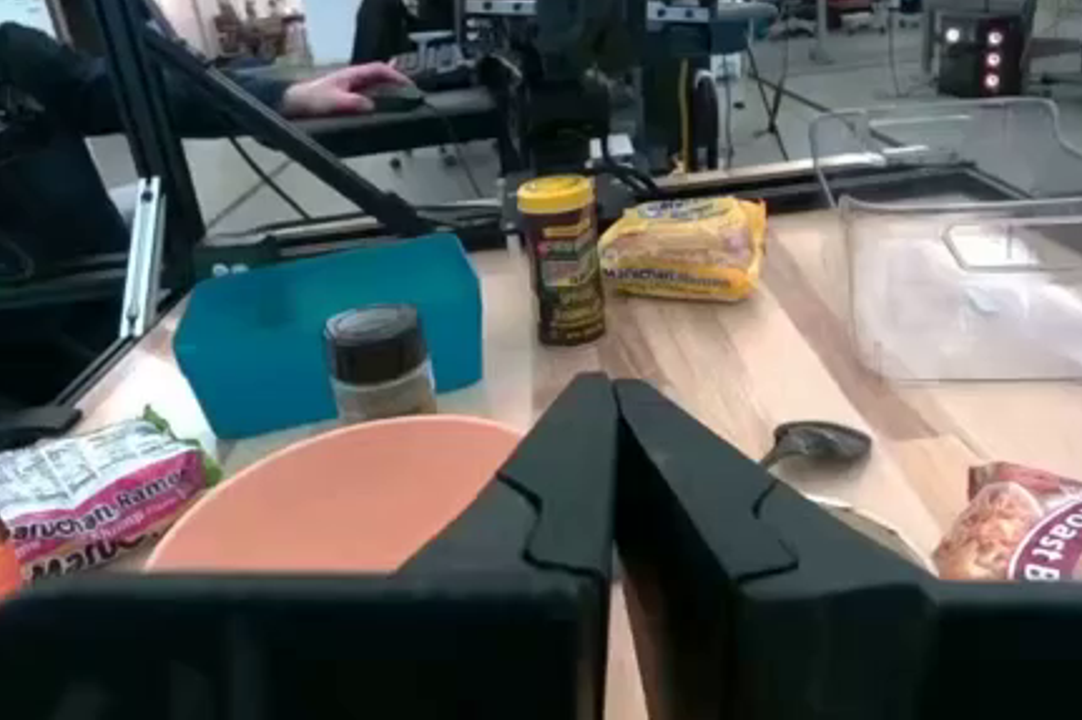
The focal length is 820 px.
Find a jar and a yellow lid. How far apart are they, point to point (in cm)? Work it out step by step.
Jar: pixel (382, 385), depth ≈ 35.1 cm
Yellow lid: pixel (556, 194), depth ≈ 51.9 cm
Offset across the image ≈ 12.5 cm
Depth offset = 51.9 - 35.1 = 16.8 cm
Straight-line distance = √(offset across the image² + depth offset²) = √(12.5² + 16.8²) = 20.9 cm
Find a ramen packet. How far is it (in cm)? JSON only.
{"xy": [1048, 530], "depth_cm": 26.5}
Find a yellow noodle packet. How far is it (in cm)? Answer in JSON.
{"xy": [684, 244], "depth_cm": 58.3}
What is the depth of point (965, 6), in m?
3.625
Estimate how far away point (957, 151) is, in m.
0.757
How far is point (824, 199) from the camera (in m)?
0.769
